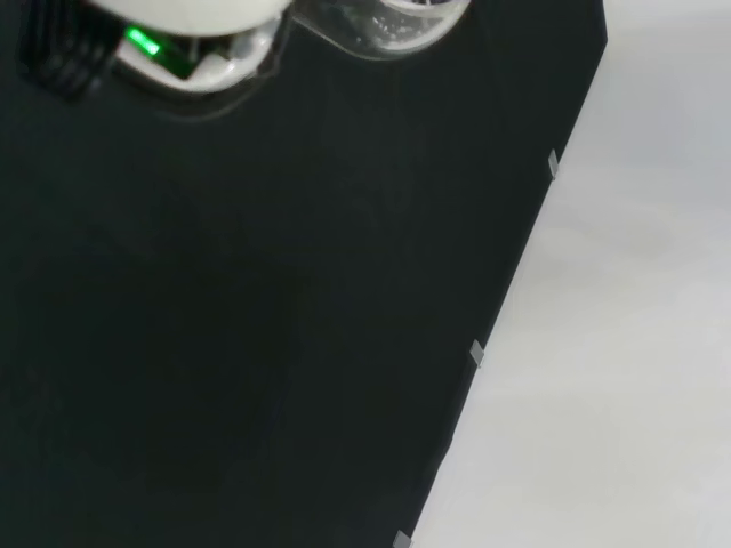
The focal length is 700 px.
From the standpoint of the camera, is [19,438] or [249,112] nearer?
[19,438]

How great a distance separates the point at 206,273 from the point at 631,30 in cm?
86.3

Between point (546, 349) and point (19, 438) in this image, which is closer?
point (19, 438)

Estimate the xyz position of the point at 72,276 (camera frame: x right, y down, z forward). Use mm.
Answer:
(-155, 1, 368)

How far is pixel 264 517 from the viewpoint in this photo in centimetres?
55.1

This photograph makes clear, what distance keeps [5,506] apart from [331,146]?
1.050 ft

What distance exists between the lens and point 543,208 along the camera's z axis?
952 mm

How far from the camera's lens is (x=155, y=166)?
0.399 meters

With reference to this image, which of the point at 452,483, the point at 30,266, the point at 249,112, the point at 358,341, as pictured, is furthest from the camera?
the point at 452,483

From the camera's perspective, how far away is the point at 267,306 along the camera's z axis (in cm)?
50.6

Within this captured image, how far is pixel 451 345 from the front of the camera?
0.794 metres

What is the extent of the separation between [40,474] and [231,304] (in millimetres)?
154

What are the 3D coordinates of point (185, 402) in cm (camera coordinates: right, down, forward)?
(-11.9, 8.3, 45.4)

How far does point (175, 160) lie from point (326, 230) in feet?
0.535

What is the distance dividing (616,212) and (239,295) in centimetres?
59.7

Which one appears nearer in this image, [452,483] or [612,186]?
[452,483]

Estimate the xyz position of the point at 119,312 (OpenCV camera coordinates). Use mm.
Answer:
(-141, 21, 397)

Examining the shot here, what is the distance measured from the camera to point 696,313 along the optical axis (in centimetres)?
79.6

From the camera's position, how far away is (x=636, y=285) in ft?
2.761

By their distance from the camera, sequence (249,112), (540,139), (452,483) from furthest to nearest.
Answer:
(540,139) → (452,483) → (249,112)

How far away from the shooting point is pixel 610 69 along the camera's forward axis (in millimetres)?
1031

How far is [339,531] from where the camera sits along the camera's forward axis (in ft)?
2.151

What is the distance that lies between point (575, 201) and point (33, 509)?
759mm
